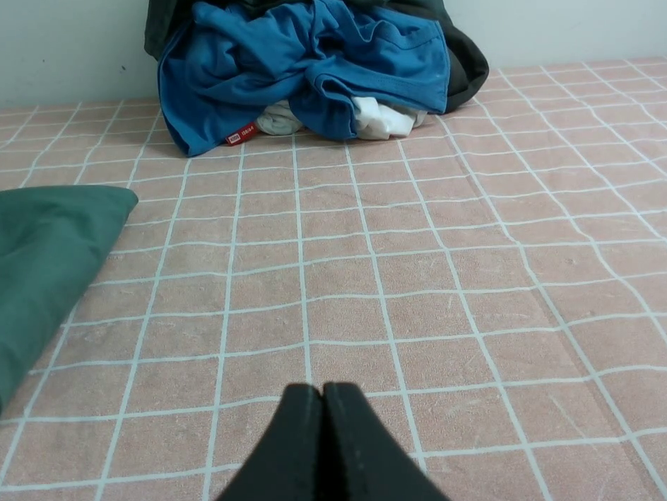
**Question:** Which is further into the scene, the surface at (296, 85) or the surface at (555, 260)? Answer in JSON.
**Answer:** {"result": "surface at (296, 85)"}

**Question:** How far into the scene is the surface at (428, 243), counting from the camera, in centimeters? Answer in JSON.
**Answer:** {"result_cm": 44}

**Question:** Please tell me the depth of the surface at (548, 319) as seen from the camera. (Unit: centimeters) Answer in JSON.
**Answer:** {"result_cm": 37}

